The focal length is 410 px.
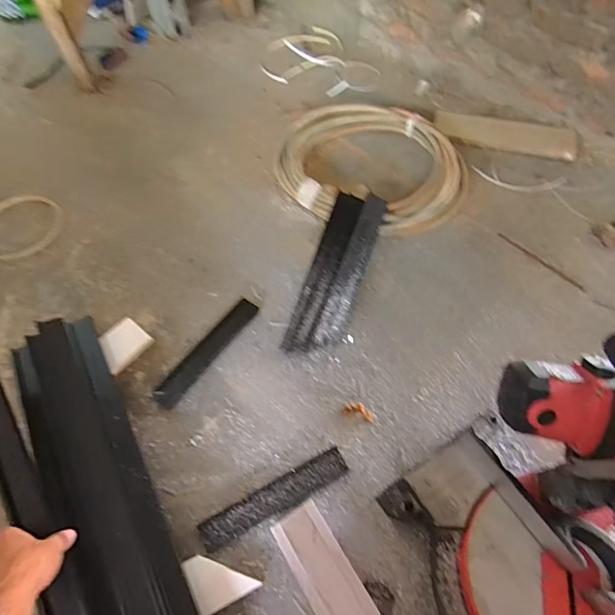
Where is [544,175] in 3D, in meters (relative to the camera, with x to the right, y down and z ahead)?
(0.577, -0.322, 1.011)

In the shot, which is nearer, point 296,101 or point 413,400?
point 413,400

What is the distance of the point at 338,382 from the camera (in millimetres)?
770

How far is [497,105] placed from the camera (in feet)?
3.894

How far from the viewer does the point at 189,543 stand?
640 mm

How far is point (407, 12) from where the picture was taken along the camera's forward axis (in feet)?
3.915

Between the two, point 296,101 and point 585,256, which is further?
point 296,101

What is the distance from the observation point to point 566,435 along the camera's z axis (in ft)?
1.722

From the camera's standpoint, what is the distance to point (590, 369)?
1.800 feet

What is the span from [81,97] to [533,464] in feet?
4.741

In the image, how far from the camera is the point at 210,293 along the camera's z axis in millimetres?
876

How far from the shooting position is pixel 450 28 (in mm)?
1162

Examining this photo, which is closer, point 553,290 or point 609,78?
point 553,290

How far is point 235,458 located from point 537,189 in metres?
0.899

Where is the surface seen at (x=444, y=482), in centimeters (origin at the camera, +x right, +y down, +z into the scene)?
(20.1, 25.8, 61.0)

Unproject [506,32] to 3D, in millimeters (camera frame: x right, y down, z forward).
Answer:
(517, -716, 1081)

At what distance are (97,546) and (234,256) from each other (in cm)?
58.5

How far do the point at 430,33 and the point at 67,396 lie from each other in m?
1.308

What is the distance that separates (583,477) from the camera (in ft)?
1.702

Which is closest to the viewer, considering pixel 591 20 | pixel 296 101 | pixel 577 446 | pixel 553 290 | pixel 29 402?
pixel 577 446

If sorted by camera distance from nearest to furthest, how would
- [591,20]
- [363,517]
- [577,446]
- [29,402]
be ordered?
[577,446] < [363,517] < [29,402] < [591,20]

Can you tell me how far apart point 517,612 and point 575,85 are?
1.132 metres

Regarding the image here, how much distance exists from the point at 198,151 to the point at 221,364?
0.620 metres
